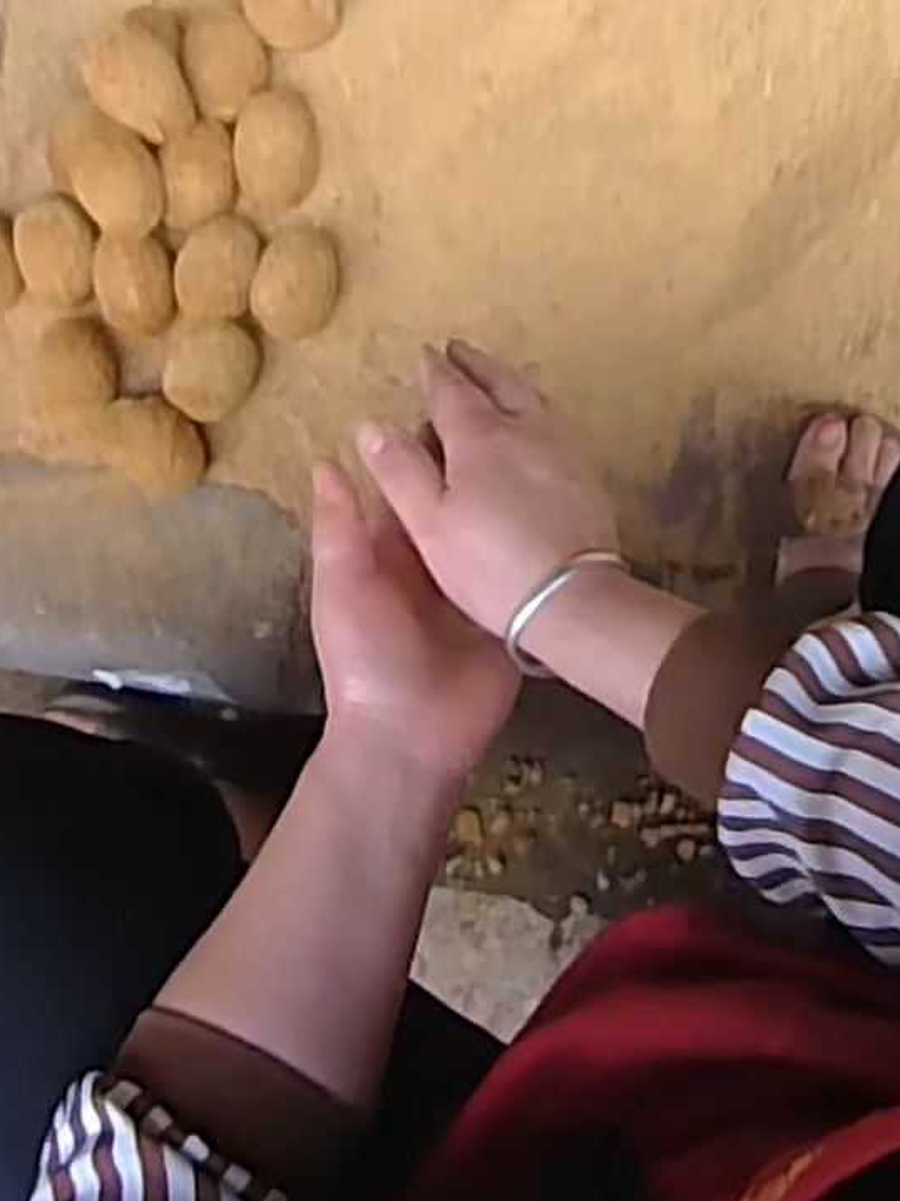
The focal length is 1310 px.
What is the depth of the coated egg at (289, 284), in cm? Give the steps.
Edges: (295, 226), (295, 341)
Real size ≈ 6.8 cm
Size in pixels = 341 - 226 = 115 px
Depth = focal length * real size / size in pixels = 1310 * 6.8 / 115 = 77.5 cm
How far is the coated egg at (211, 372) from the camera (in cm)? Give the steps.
Edges: (211, 321), (211, 424)
Real size ≈ 6.1 cm
Size in pixels = 424 - 321 = 103 px
Depth = focal length * real size / size in pixels = 1310 * 6.1 / 103 = 77.6 cm
